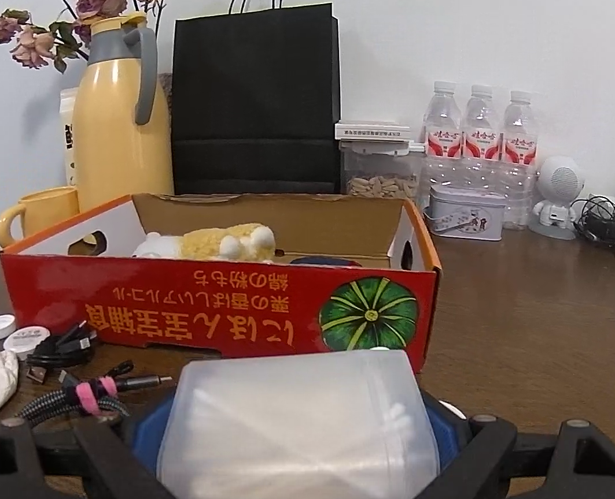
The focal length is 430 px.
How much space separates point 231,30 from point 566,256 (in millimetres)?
574

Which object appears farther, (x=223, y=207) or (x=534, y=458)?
(x=223, y=207)

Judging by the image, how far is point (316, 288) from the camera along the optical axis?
24.8cm

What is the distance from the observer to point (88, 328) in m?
0.281

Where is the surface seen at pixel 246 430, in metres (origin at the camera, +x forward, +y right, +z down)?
(0.104, -0.016, 0.047)

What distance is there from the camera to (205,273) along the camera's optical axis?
0.833ft

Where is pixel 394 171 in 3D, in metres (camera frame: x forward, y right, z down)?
(0.580, 0.120, -0.108)

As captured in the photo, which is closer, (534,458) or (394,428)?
(534,458)

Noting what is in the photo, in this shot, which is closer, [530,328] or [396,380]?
[396,380]

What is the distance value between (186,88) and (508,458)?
65.2 cm

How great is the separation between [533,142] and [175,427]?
66.3 cm

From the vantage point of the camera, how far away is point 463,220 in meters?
0.567

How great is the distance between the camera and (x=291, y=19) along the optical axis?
55.2 centimetres

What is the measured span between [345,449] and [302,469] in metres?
0.012

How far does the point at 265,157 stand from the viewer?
0.616 m

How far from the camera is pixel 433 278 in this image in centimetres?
23.8

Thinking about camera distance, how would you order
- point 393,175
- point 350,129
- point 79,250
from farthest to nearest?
point 393,175 > point 350,129 > point 79,250

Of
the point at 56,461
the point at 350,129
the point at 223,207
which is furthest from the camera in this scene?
the point at 350,129

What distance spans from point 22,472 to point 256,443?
5.8 cm

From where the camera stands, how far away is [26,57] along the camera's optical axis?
501 millimetres

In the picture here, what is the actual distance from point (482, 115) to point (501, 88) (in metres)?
0.070

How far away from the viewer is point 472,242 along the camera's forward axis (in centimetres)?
55.4

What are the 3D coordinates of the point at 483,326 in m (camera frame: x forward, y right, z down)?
(0.322, 0.142, 0.060)
